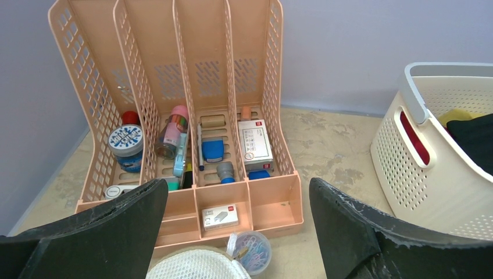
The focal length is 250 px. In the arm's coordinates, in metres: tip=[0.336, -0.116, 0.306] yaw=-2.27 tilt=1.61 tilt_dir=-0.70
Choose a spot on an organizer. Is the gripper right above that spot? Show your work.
Organizer: at (238, 185)
Where the gripper would land: (233, 270)
Offset right in the picture ≈ 0.002 m
Offset up in the picture ≈ 0.131 m
Picture right, in the arm's axes = (cos(yaw), sin(yaw)) = (cos(-2.27), sin(-2.27)) = (-0.644, -0.765)
Picture up, in the arm's axes = (-sin(yaw), cos(yaw)) = (0.765, -0.644)
Move = offset right × picture right + offset up × picture up = 0.002 × (-0.644, -0.765) + 0.131 × (0.765, -0.644) = (0.099, -0.086) m
Target = tip + move = (0.336, -0.116) + (0.099, -0.086) = (0.435, -0.202) m
Length of the move = √(0.099² + (-0.086)²) = 0.131 m
Lined up (within 0.02 m)? 0.131 ≥ 0.02, so no
